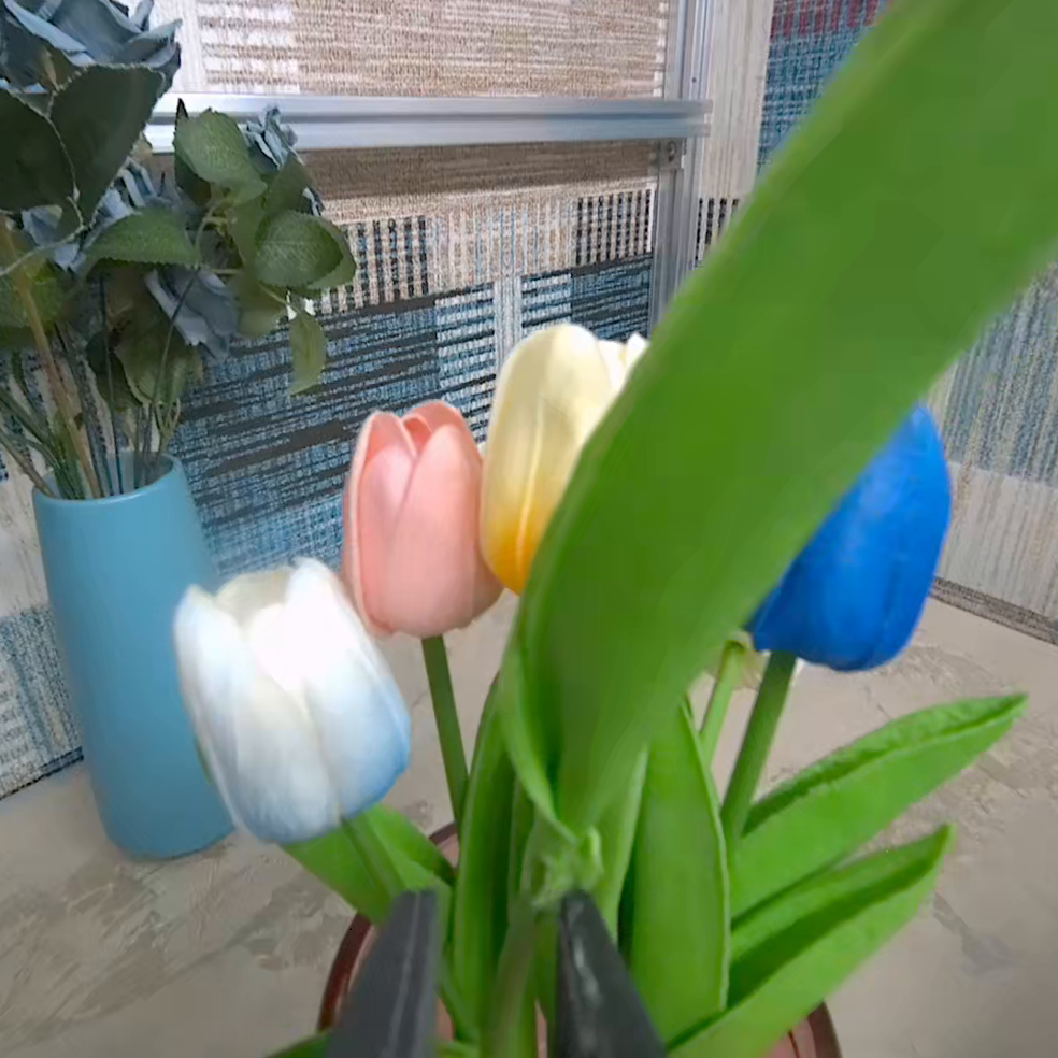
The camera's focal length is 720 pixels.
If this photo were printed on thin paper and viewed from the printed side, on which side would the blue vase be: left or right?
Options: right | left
left
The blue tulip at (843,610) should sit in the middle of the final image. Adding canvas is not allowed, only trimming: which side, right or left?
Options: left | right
left
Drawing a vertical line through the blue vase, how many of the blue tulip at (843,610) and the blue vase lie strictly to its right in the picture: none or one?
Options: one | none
one
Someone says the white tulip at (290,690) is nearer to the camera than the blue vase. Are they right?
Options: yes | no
yes
